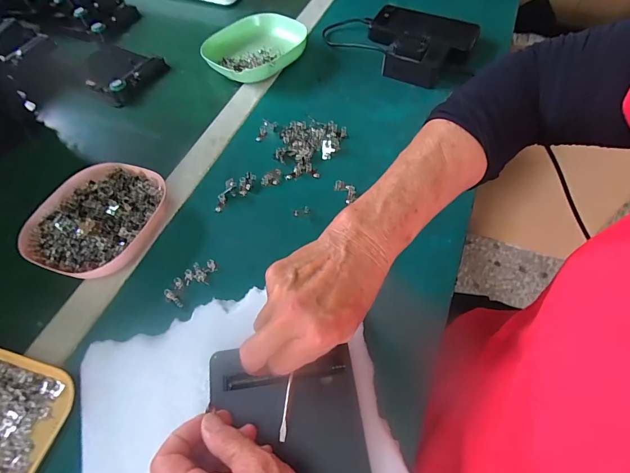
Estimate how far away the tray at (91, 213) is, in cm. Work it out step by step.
Edge pixels: (26, 221), (161, 220)
Actual size ≈ 14.2 cm
Apparent size = √((161 - 26)² + (221 - 220)²) = 135 px
Focal length ≈ 380 px
Depth = focal length · actual size / apparent size = 380 · 14.2 / 135 = 40.0 cm
